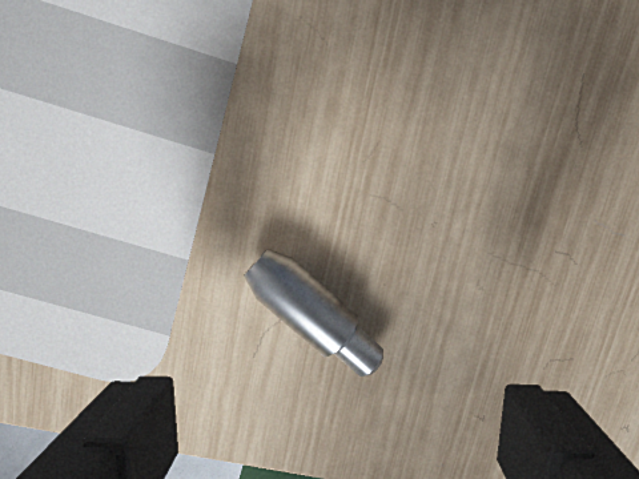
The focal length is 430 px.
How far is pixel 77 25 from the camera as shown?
119 millimetres

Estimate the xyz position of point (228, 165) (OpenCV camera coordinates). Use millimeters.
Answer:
(-26, -21, 125)

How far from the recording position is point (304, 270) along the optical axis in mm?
121

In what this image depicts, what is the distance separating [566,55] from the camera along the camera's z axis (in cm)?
11.6

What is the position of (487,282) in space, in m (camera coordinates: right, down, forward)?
(0.052, 0.013, 0.129)

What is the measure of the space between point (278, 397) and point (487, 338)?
7.0 centimetres

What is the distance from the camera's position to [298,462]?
14.4 centimetres

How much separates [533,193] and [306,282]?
0.07 m

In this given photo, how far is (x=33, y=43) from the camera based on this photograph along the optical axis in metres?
0.12

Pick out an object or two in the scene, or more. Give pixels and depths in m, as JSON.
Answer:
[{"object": "plug", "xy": [312, 312], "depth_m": 0.117}]

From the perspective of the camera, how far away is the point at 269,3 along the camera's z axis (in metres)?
0.12

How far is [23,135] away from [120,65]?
34 mm

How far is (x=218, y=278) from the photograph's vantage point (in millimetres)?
132

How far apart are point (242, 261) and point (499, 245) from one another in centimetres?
7.8

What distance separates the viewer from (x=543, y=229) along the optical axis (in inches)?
4.95
